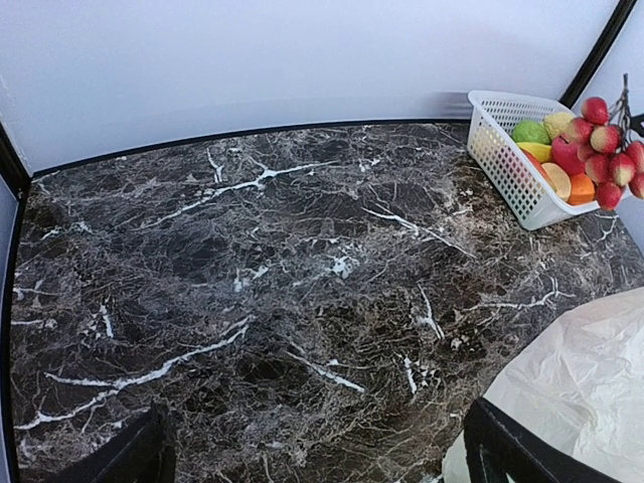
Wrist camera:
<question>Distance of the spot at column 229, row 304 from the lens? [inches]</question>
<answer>13.6 in.</answer>
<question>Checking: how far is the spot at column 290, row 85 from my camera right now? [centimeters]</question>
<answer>48.0 cm.</answer>
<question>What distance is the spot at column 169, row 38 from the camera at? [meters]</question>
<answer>0.355 m.</answer>
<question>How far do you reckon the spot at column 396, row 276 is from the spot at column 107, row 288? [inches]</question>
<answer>13.0 in.</answer>
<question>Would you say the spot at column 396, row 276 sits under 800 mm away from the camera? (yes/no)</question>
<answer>Yes.</answer>
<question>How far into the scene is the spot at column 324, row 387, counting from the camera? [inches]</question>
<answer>12.3 in.</answer>
